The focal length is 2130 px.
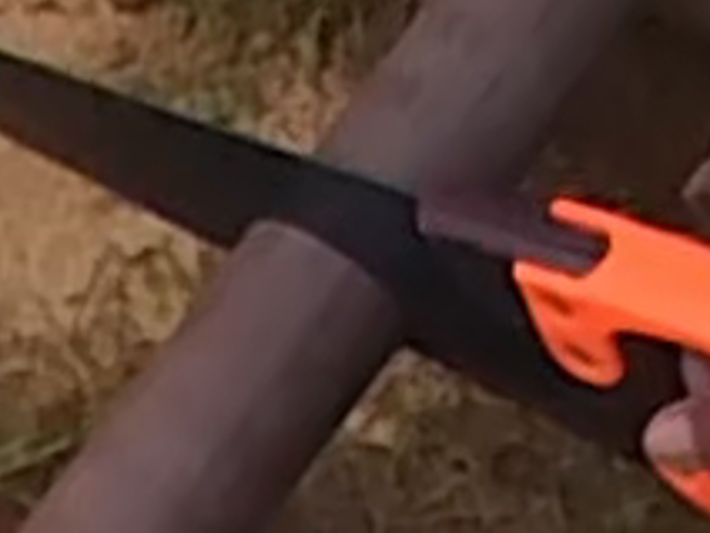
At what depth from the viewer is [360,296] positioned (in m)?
0.700

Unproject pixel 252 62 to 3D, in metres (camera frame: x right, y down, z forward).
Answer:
(-0.046, -0.091, 0.955)

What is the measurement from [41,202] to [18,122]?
16.7cm

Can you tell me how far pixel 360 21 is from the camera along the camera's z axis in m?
0.951

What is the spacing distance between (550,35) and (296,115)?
0.740ft

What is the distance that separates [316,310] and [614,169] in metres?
0.248

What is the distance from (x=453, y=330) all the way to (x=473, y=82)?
0.291ft

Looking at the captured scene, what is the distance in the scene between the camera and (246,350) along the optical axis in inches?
27.33

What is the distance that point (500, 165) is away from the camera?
29.34 inches

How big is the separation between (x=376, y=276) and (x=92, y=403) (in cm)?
22.7

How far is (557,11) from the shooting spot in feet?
2.435

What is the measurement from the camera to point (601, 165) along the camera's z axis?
0.900 m

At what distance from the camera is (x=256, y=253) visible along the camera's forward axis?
0.718 metres

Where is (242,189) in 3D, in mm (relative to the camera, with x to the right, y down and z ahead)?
(-38, -26, 716)

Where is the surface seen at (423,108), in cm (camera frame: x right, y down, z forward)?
(2.3, -5.3, 72.4)

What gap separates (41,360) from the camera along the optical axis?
0.905 metres

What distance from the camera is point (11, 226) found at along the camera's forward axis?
0.948m
